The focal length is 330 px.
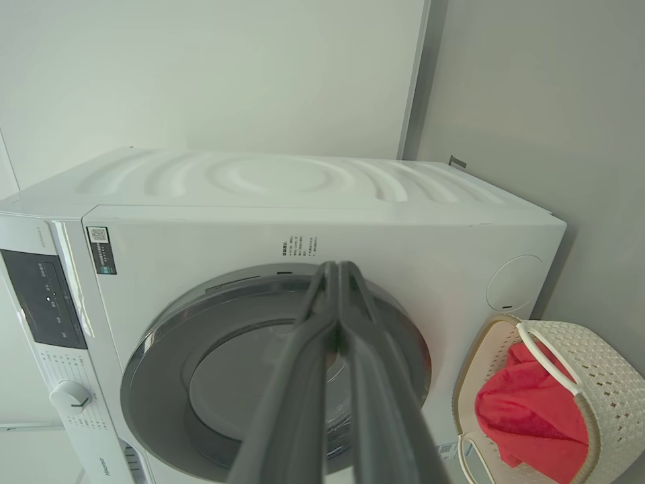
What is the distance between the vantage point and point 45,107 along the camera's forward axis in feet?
2.39

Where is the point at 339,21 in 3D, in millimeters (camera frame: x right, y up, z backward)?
(36, 477, -740)

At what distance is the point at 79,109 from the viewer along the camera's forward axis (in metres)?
0.74

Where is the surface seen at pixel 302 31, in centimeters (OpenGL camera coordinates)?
(-4.3, 45.0, -73.5)

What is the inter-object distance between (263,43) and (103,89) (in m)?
0.36

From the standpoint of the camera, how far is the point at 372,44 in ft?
2.49

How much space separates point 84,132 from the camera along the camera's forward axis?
757mm

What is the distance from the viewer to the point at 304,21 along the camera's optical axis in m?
0.73

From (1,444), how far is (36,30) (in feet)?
3.94

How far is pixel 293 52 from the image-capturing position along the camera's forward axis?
742 mm

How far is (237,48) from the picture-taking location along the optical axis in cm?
72.1

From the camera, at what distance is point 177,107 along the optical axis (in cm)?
77.4

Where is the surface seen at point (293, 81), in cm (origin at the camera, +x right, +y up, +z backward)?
(-6.6, 36.1, -76.9)

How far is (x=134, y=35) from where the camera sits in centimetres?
70.1
